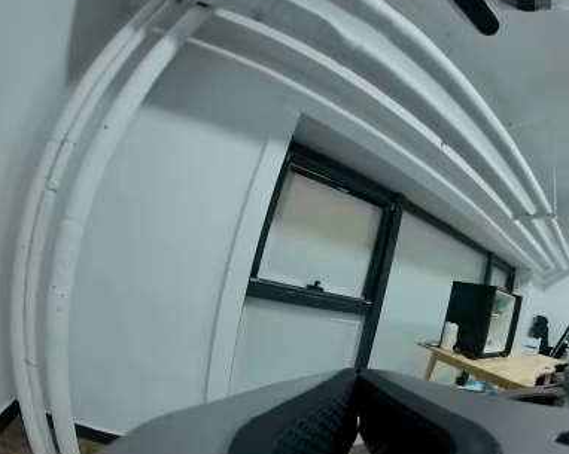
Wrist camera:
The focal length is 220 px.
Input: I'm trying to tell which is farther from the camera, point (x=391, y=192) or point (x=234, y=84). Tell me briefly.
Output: Looks like point (x=391, y=192).
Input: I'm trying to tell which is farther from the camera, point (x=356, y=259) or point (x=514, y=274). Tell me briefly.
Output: Looks like point (x=514, y=274).
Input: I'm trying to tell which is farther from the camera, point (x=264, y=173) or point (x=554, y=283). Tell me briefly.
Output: Looks like point (x=554, y=283).
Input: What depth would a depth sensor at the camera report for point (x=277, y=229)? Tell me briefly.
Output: Maybe 4.5 ft.
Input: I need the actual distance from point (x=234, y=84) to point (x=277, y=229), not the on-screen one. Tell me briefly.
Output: 2.6 ft or so.
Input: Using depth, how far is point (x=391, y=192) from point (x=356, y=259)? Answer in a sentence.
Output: I get 1.9 ft.
